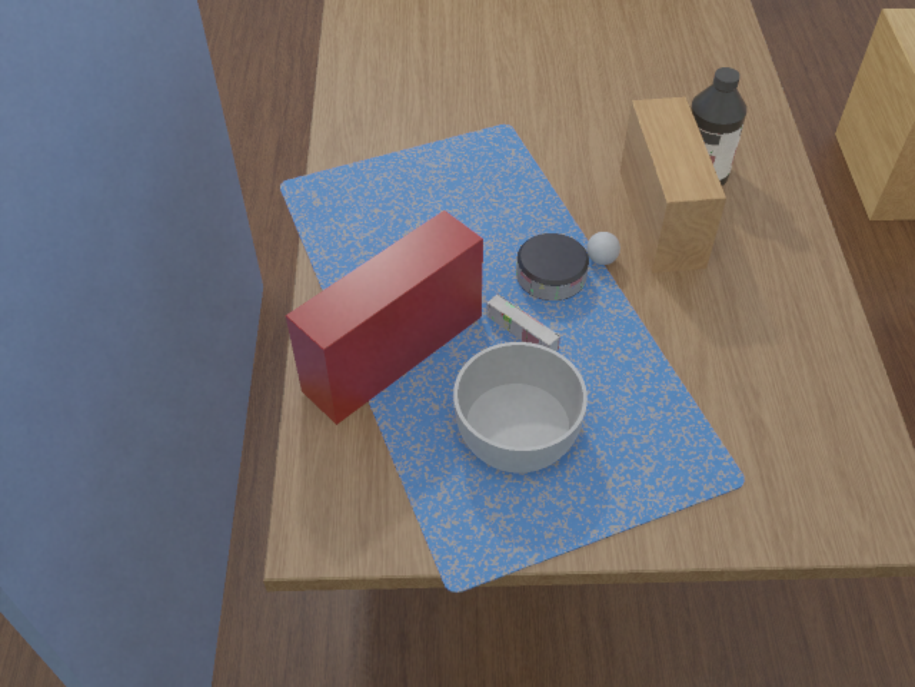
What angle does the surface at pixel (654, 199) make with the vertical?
0 degrees

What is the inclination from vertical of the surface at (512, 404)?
90 degrees

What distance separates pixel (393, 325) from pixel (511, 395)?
15.5 cm

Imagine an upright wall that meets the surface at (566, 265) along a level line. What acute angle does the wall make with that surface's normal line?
0 degrees

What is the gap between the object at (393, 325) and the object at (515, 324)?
0.6 cm

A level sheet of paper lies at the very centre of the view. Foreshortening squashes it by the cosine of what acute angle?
38 degrees

